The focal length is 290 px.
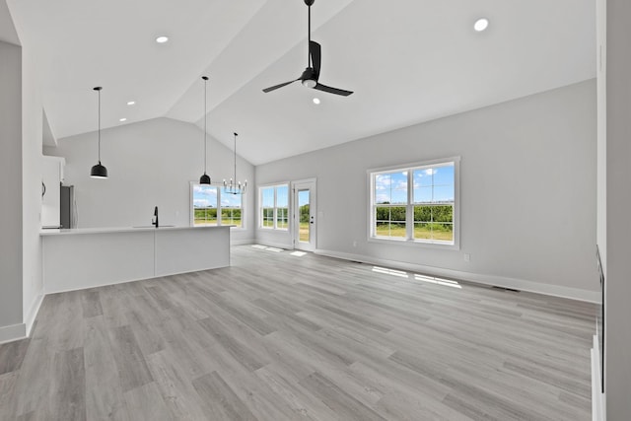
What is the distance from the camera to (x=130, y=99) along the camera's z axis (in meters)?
5.33

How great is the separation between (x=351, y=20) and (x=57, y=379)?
15.3ft

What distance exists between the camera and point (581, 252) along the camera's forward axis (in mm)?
3869

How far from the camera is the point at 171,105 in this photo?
6.87 m

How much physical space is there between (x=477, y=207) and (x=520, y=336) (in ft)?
8.22

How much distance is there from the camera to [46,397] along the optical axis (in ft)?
6.07

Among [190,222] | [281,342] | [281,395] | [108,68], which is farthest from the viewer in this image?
[190,222]

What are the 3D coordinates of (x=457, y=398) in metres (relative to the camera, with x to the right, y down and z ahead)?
(0.92, 1.22, 1.86)

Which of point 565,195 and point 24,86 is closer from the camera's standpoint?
point 24,86

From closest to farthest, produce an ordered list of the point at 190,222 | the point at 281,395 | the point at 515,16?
1. the point at 281,395
2. the point at 515,16
3. the point at 190,222

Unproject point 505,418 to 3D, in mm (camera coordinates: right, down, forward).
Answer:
(1110, 1217, 1683)

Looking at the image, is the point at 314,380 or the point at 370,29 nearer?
the point at 314,380

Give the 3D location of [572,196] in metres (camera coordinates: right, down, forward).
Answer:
(3.50, -0.19, 3.93)

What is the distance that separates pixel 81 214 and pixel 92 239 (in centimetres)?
332

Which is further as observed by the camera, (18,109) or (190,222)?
(190,222)

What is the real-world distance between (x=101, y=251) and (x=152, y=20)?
11.8 ft

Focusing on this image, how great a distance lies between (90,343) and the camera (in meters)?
2.61

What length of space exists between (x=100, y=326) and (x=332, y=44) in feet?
15.0

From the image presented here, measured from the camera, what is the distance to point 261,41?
13.7ft

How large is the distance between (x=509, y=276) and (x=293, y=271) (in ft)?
11.9

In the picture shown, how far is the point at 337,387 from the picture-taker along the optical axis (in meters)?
1.96

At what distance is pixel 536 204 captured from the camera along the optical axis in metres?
4.21

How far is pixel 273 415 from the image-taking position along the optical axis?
169 cm
